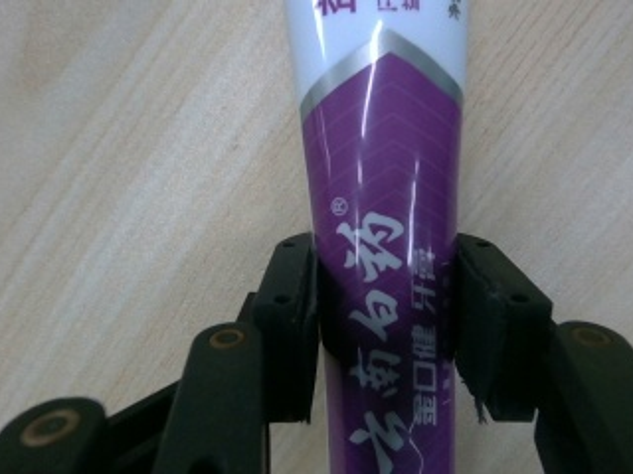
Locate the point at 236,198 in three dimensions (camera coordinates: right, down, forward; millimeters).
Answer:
(-20, -10, 111)

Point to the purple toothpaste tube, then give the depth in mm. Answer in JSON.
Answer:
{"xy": [384, 198], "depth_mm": 72}

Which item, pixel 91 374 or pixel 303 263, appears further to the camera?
pixel 91 374

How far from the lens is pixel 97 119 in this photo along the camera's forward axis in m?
0.11

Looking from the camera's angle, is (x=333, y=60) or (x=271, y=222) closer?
(x=333, y=60)

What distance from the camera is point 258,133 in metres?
0.11

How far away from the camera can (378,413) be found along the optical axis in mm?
78

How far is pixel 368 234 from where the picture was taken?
7.2 centimetres

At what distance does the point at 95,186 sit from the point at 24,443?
7.5cm

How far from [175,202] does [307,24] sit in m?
0.06

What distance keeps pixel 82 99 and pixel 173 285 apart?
5.1 centimetres

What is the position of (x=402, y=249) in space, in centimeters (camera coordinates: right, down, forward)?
(1.5, 0.2, 7.2)

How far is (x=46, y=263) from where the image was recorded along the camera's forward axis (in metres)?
0.12

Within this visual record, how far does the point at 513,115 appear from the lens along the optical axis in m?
0.10

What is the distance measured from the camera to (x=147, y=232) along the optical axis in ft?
0.38

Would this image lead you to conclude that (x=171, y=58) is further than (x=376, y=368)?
Yes

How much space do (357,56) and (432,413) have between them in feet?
0.21

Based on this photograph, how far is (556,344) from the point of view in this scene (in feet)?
0.20
